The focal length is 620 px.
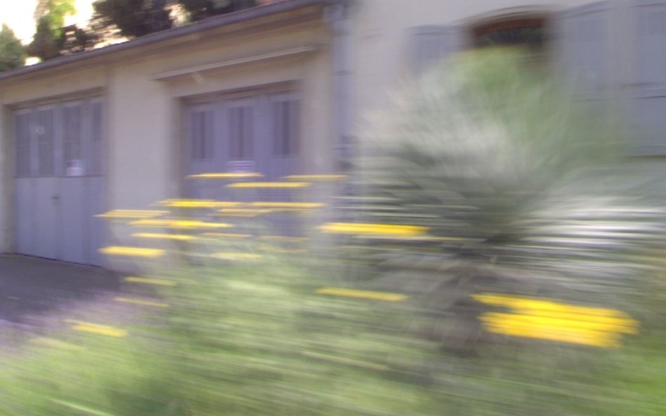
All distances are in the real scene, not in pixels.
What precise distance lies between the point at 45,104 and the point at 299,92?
22.3 ft

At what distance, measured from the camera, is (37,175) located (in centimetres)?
1247

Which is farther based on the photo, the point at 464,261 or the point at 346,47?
the point at 346,47

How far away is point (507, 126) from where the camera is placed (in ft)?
8.96

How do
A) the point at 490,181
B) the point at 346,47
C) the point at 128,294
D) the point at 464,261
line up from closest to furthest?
the point at 490,181
the point at 464,261
the point at 346,47
the point at 128,294

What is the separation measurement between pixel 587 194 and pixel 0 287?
854 centimetres

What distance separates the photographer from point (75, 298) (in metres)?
8.06

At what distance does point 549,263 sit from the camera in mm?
2604

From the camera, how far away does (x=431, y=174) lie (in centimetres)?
271

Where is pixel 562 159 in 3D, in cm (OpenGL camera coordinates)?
(90, 19, -258)

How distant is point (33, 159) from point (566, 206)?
12.3 meters

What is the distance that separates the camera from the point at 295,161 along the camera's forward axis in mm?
8368

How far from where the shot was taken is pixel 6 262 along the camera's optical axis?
11.3 metres

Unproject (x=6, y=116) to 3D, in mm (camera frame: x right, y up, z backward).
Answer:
(-7122, 1905, -12845)

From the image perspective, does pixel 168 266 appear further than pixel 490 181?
Yes

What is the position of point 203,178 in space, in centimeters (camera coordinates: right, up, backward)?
(-201, 44, -947)

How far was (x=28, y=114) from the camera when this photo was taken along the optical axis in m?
12.7

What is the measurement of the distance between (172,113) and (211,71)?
1050 millimetres

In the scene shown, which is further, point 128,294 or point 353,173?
point 128,294

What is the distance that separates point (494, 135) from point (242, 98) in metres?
6.60

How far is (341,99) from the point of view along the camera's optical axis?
7606 mm

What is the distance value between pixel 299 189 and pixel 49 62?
570 centimetres

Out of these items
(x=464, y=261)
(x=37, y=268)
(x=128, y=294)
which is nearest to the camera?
(x=464, y=261)
